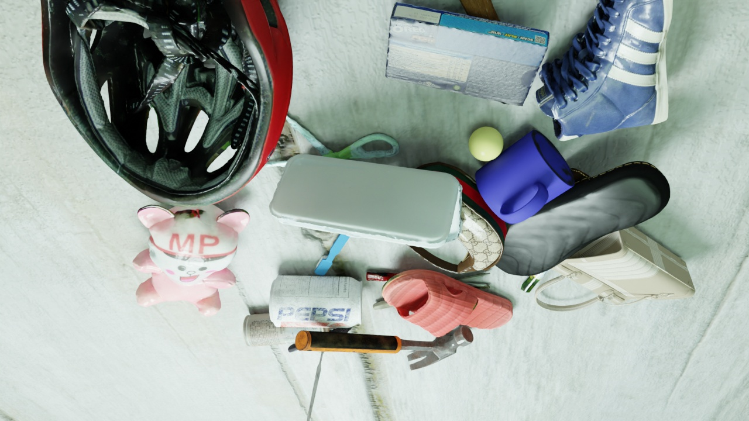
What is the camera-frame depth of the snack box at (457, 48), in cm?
53.4
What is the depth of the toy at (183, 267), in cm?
74.9
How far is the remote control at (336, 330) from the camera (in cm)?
93.3
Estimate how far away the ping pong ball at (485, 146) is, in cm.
62.9
